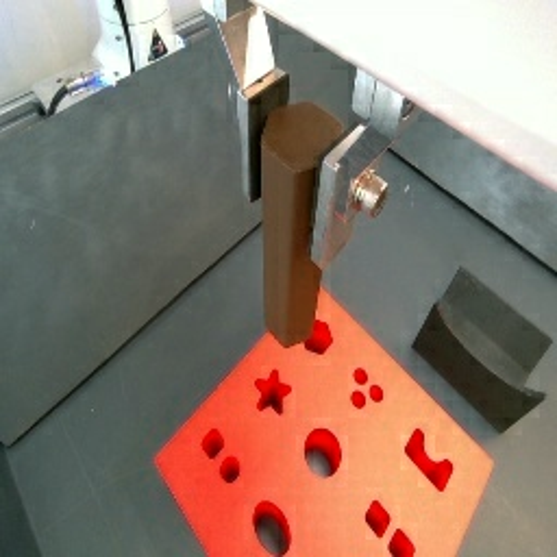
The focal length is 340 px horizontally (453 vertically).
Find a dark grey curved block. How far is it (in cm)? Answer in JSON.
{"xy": [486, 342], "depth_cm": 43.1}
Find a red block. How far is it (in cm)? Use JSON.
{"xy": [329, 447], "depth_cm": 34.6}
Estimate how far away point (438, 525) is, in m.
0.295
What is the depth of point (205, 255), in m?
0.469
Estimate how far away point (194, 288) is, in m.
0.465
